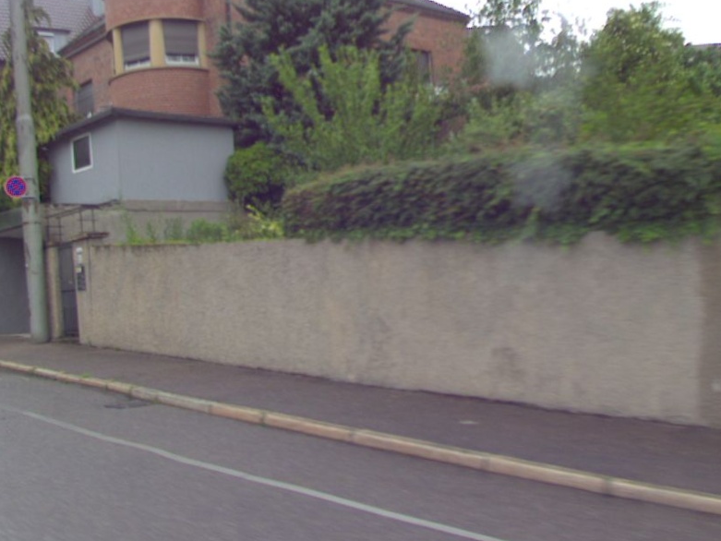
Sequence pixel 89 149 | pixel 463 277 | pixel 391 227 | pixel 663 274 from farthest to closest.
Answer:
1. pixel 89 149
2. pixel 391 227
3. pixel 463 277
4. pixel 663 274

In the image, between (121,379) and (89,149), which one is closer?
(121,379)

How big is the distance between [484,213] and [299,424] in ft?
9.74

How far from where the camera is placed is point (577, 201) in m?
9.33

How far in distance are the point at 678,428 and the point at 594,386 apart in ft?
3.05

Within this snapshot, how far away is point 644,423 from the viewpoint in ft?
29.3

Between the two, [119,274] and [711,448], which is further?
[119,274]

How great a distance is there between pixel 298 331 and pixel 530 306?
373 cm

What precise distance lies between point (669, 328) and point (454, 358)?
8.13ft

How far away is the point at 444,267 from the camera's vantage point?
413 inches

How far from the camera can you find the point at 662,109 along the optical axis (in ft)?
32.5

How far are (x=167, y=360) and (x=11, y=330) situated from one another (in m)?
8.22

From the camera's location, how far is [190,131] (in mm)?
21294

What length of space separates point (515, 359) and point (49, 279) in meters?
11.5

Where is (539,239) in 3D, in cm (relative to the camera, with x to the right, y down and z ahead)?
(186, -31, 962)

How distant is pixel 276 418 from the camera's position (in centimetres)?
984

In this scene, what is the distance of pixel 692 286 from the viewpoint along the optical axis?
8.67m

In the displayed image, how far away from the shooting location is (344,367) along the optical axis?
11587 millimetres

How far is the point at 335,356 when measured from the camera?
11.7 meters

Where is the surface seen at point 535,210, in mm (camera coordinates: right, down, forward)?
(1855, -624, 9763)

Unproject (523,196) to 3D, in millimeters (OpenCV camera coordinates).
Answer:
(1723, -764, 9761)

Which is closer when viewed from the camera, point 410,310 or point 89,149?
point 410,310

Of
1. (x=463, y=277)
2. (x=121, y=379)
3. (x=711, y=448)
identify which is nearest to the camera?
(x=711, y=448)
